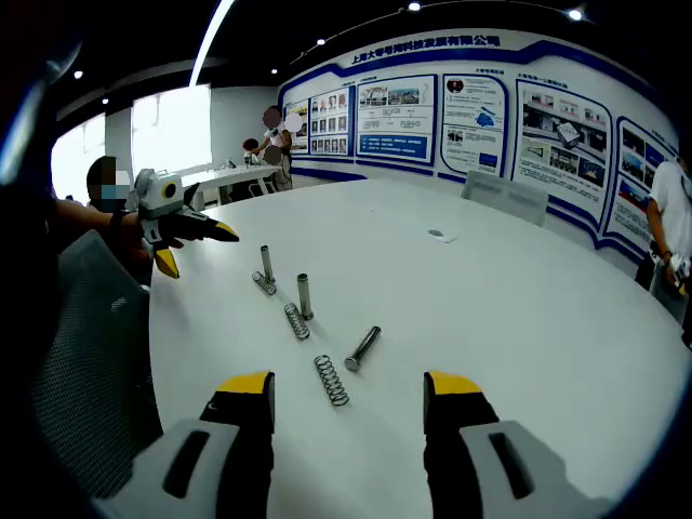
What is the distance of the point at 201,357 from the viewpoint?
19.7 centimetres

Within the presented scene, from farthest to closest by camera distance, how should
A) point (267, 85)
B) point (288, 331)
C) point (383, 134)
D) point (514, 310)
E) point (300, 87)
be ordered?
point (267, 85), point (300, 87), point (383, 134), point (514, 310), point (288, 331)

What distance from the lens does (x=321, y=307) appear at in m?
0.285

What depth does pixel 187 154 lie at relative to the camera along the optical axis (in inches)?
121.16

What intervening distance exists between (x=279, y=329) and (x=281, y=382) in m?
0.072

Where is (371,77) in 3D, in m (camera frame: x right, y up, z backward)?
(0.265, 2.351, -2.102)

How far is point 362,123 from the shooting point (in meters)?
2.520

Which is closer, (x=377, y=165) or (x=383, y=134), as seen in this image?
(x=383, y=134)

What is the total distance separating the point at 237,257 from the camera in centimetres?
39.3

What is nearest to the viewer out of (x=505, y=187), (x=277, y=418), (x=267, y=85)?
(x=277, y=418)

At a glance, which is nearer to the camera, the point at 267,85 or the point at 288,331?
the point at 288,331

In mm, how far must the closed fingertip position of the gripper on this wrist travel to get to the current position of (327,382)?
79

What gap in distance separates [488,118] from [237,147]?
14.120 feet

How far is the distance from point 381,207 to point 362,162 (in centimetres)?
238.4

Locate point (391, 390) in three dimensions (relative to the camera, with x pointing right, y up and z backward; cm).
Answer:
(3.8, -11.3, -18.3)

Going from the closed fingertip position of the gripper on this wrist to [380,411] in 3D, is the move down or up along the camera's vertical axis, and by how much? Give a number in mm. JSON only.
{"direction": "down", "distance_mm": 61}

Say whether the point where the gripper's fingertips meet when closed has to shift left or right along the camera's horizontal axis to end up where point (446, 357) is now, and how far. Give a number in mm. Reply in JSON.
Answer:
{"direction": "right", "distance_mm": 98}

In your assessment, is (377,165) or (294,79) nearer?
(377,165)

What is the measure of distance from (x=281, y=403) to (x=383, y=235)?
15.87 inches

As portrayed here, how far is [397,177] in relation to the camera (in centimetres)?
248.1

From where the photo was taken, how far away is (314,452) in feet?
0.426

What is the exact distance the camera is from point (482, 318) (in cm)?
26.4

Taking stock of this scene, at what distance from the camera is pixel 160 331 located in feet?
0.710

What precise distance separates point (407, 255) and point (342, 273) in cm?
13.5

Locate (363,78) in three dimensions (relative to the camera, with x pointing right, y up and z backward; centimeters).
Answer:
(17.7, 241.5, -218.7)

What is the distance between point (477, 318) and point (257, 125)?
5.047 meters

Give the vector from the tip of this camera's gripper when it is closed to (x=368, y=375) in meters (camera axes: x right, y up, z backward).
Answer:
(0.013, -0.041, -0.073)
